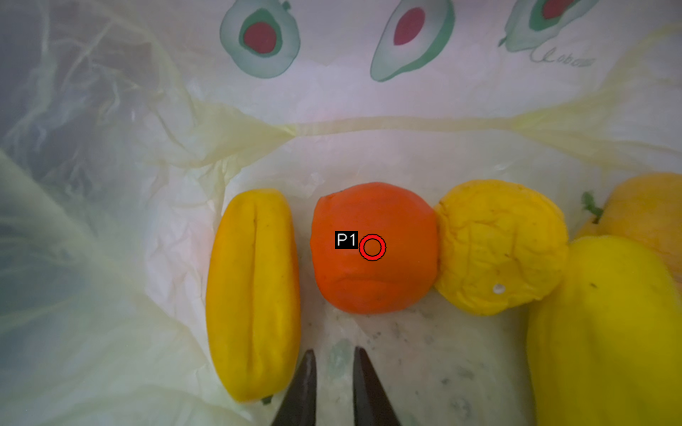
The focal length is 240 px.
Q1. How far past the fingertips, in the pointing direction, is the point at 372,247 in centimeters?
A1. around 3.8 cm

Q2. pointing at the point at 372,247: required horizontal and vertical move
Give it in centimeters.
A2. 2.0 cm right / 2.6 cm up

